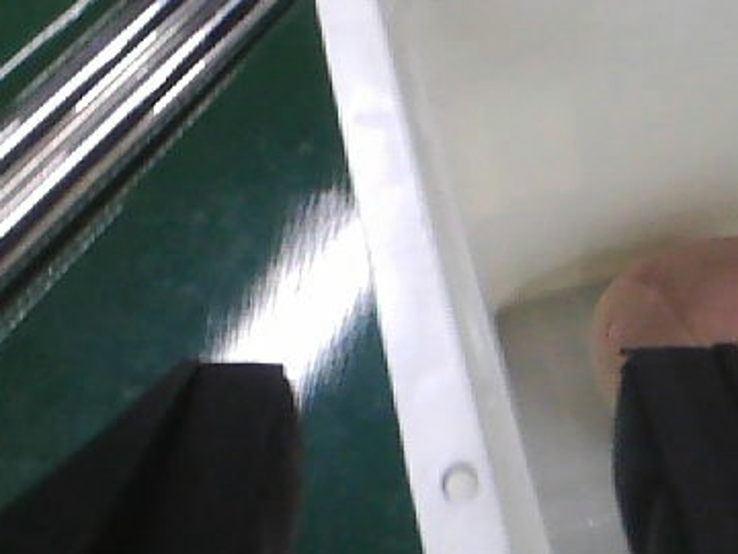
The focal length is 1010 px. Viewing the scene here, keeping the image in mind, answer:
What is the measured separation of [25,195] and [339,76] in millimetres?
318

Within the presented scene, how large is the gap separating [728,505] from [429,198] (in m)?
0.11

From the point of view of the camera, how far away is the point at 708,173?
31.9cm

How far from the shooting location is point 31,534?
8.0 cm

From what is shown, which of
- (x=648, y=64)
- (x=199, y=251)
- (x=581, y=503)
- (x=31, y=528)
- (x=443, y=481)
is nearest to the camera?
(x=31, y=528)

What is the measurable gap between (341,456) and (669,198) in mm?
155

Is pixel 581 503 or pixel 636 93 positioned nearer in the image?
pixel 636 93

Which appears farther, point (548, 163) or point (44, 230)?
point (44, 230)

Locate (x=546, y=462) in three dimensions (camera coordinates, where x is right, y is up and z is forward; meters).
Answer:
(0.062, -0.065, 0.361)

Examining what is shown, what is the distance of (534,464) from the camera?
1.185 feet

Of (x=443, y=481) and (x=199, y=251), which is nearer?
(x=443, y=481)

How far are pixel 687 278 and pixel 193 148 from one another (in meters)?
0.25

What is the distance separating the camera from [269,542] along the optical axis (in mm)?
94

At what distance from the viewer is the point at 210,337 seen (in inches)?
17.06

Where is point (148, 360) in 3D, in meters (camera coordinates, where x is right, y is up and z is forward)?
(-0.090, -0.033, 0.436)

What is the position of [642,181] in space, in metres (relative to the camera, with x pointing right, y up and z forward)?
(0.087, 0.030, 0.317)

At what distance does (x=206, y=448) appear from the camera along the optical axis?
0.10 metres

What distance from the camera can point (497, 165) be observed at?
0.29 metres

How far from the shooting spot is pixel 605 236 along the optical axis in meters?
0.35

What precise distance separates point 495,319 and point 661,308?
0.320 feet

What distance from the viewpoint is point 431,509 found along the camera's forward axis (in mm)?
151

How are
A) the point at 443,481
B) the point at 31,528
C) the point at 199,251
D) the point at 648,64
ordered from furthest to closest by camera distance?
1. the point at 199,251
2. the point at 648,64
3. the point at 443,481
4. the point at 31,528

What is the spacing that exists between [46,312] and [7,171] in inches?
3.32
